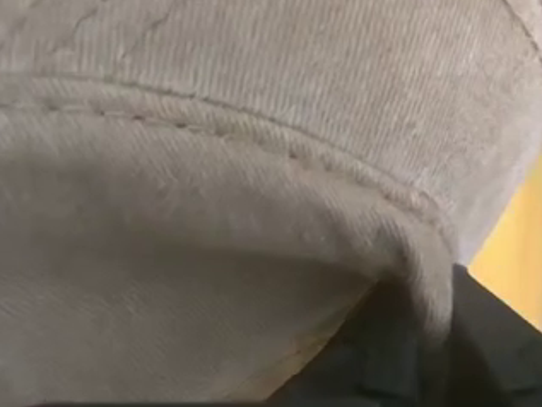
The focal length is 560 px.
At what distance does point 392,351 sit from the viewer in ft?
0.222

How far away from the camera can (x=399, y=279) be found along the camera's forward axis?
88 millimetres

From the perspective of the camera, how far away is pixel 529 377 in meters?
0.059

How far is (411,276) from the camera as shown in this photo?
8.7 centimetres

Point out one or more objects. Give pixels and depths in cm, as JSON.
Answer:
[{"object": "tan hat", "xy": [416, 284], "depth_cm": 8.9}]

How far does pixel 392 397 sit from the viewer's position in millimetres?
57

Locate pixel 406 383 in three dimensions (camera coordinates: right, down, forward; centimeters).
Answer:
(1.5, 2.0, 6.1)

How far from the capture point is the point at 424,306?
87mm

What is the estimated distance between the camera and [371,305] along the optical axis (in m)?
0.083

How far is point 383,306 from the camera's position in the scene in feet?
0.268
